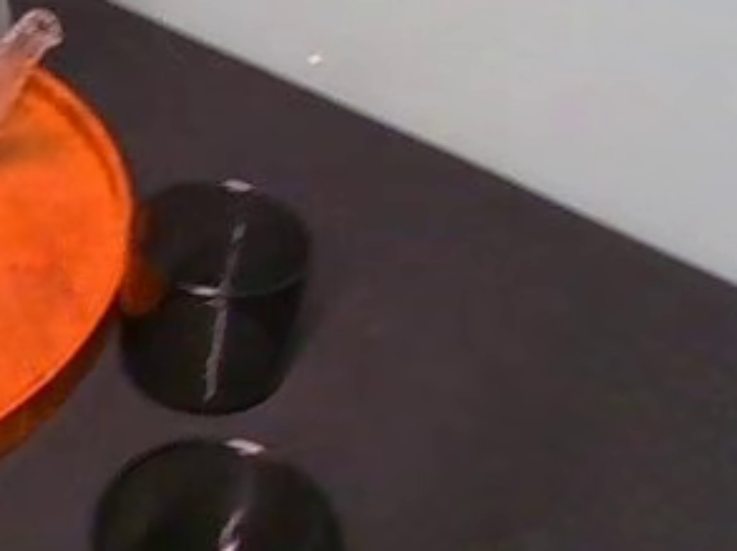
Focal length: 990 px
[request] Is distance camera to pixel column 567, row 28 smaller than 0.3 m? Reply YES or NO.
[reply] NO
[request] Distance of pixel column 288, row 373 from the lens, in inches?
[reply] Roughly 14.8 in from the viewpoint.
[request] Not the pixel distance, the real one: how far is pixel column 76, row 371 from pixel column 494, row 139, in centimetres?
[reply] 26.5 cm or so.
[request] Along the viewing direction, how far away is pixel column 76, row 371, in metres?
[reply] I'd say 0.344 m.
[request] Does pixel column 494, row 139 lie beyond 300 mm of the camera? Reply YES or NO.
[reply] YES
